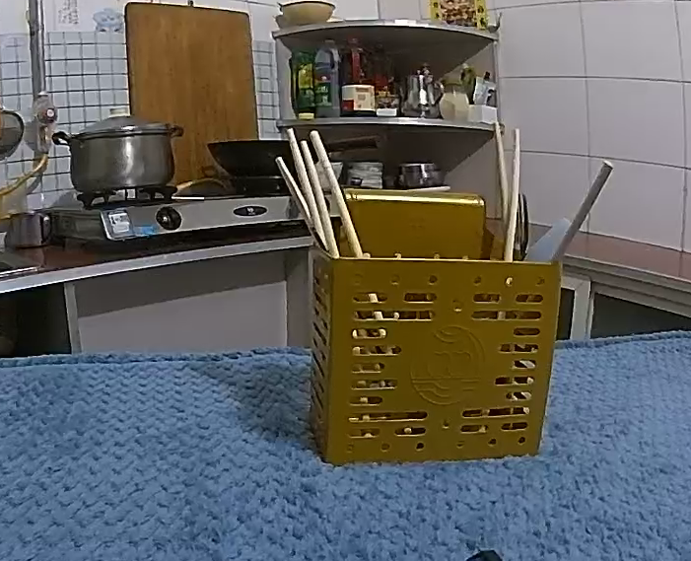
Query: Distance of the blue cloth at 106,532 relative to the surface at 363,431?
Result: Roughly 17 cm.
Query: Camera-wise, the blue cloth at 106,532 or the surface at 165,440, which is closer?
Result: The blue cloth at 106,532.
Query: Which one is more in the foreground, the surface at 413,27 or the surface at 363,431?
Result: The surface at 363,431.
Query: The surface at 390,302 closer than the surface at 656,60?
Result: Yes.
